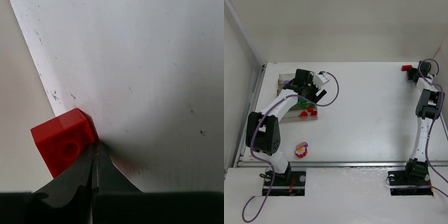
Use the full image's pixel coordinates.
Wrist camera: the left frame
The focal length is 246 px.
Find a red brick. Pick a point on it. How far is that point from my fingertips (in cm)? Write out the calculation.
Where the fingertips would meet: at (96, 146), depth: about 14.9 cm
Red brick: at (63, 140), depth: about 13.6 cm
Ahead = object depth - fingertip depth = 13.6 - 14.9 = -1.3 cm
Right of the fingertips: about -1.8 cm
Down from the fingertips: about -0.5 cm
Total distance = sqrt(ahead^2 + right^2 + down^2) = sqrt((-1.3)^2 + (-1.8)^2 + (-0.5)^2) = 2.3 cm
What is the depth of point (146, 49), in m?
0.072
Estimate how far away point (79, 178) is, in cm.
8.9
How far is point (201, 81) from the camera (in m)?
0.060
